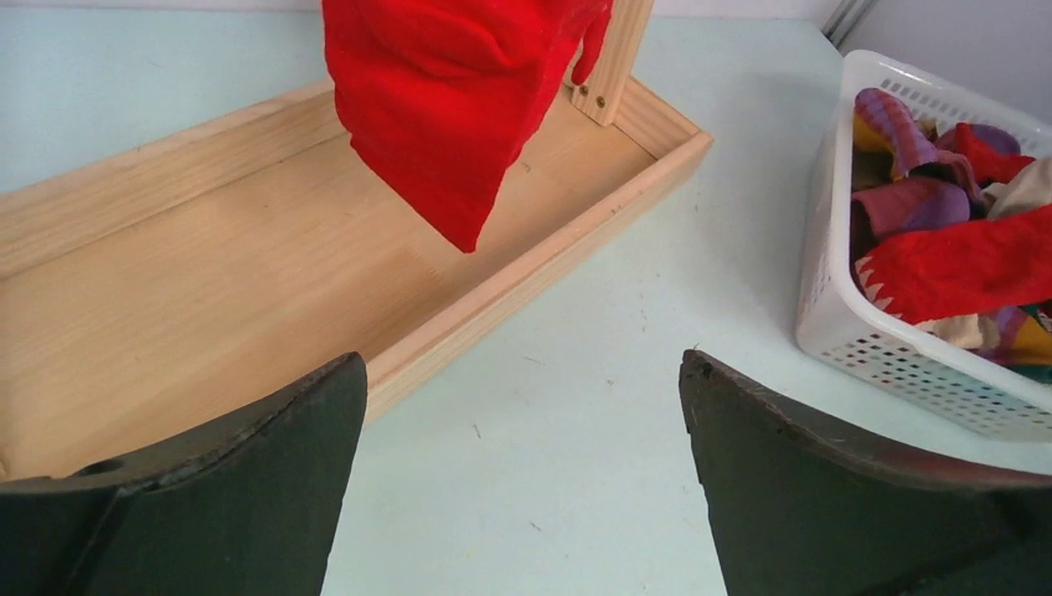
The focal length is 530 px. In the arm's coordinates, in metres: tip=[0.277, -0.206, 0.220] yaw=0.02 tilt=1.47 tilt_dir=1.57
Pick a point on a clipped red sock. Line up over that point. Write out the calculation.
Clipped red sock: pixel (969, 267)
Where the gripper would land: (452, 519)
Offset right in the image ~ 0.335 m
Offset up in the image ~ 0.156 m
Image right, in the arm's axes = (cos(yaw), sin(yaw)) = (cos(0.02), sin(0.02)) = (1.000, 0.020)
Image up, in the arm's axes = (-sin(yaw), cos(yaw)) = (-0.020, 1.000)
Move = offset right * image right + offset up * image up = 0.335 * (1.000, 0.020) + 0.156 * (-0.020, 1.000) = (0.332, 0.163) m
Goal = tip + move = (0.277, -0.206) + (0.332, 0.163) = (0.609, -0.043) m
Length of the move = sqrt(0.332**2 + 0.163**2) = 0.370 m
Lined up to begin with (within 0.02 m)? 0.370 >= 0.02, so no
